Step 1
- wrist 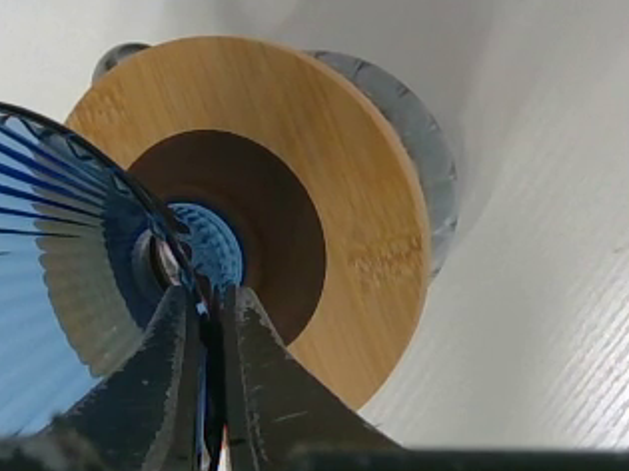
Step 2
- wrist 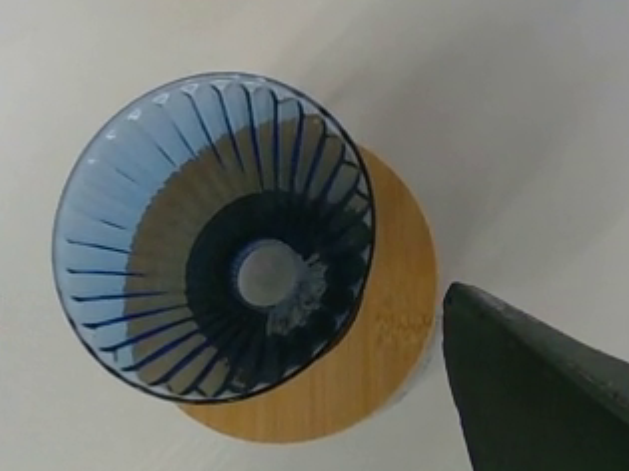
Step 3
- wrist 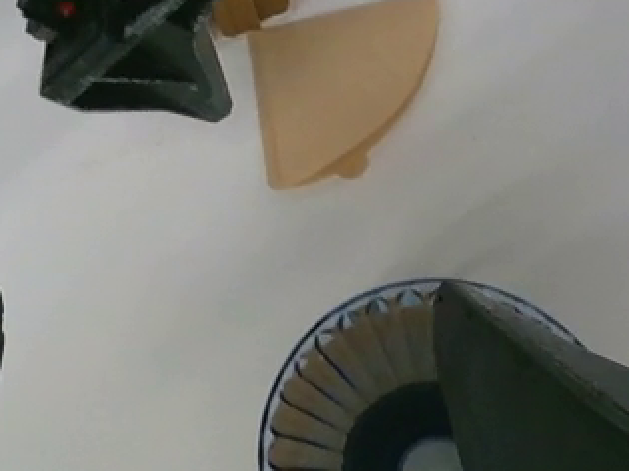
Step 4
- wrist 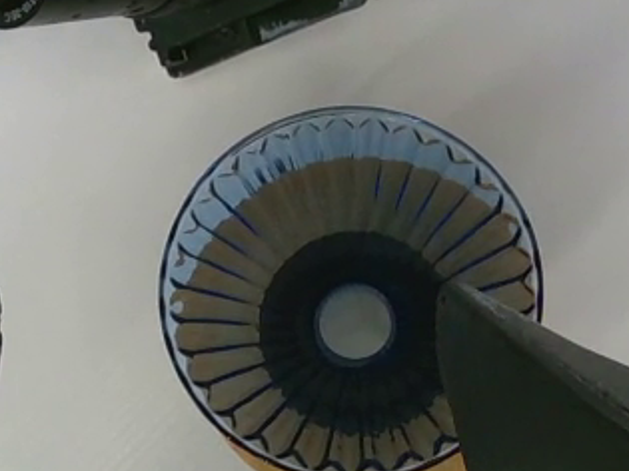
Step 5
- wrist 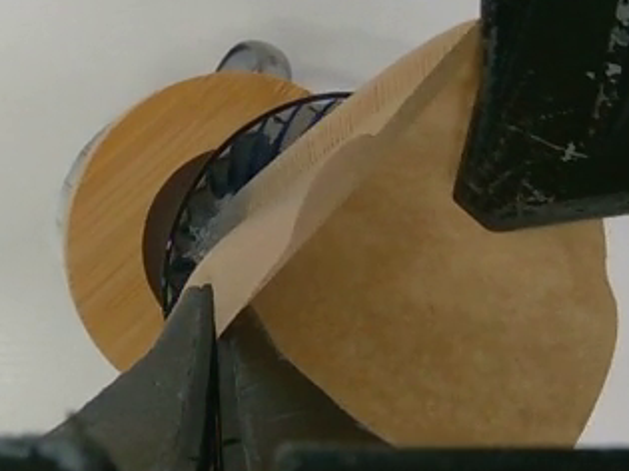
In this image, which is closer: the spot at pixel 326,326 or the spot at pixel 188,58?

spot at pixel 326,326

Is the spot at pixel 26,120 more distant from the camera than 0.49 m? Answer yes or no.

no

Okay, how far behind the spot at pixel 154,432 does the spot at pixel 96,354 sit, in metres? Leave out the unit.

0.276

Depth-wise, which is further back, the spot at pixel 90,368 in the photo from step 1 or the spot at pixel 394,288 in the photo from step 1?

spot at pixel 394,288 in the photo from step 1

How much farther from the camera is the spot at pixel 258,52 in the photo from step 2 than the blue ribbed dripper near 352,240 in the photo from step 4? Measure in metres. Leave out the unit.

0.160

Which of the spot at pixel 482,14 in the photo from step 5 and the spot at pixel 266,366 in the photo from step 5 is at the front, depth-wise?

spot at pixel 266,366 in the photo from step 5

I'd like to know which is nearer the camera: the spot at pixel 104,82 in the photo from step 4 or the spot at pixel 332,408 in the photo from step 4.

spot at pixel 332,408 in the photo from step 4

